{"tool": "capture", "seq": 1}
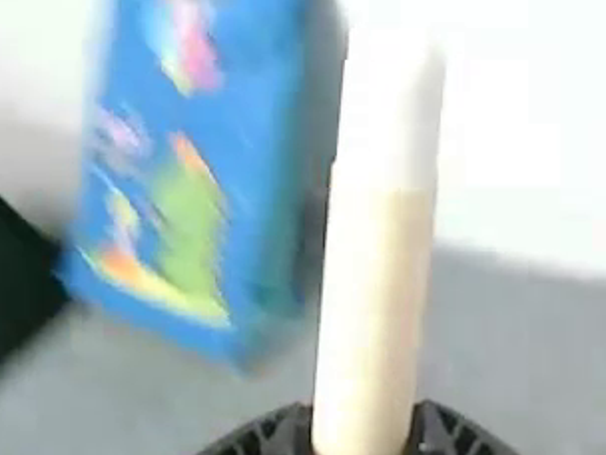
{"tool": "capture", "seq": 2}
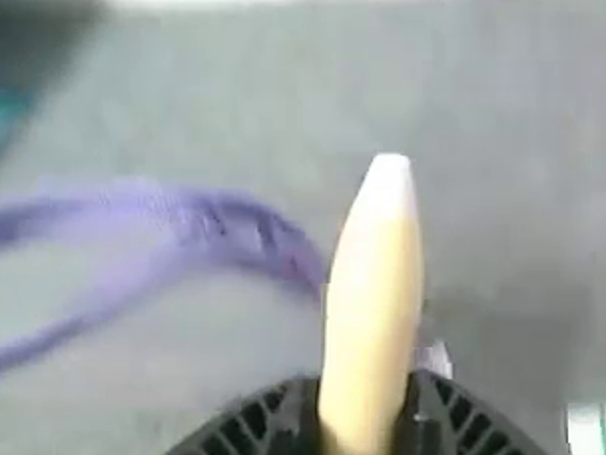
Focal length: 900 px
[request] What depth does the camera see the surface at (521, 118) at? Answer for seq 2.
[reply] Roughly 46.4 cm
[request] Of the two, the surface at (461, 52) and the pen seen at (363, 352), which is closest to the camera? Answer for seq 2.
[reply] The pen seen at (363, 352)
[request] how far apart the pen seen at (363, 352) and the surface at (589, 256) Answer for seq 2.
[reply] Roughly 31.3 cm
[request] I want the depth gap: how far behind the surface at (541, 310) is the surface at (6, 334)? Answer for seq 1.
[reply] Roughly 25.3 cm
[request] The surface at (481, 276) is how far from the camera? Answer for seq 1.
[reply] Roughly 58.0 cm
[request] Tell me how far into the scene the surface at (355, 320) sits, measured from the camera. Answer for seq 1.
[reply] Roughly 11.6 cm
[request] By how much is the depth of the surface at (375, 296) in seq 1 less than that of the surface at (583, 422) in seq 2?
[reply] 24.6 cm
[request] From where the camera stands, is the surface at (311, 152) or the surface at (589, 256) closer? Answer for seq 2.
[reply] The surface at (589, 256)
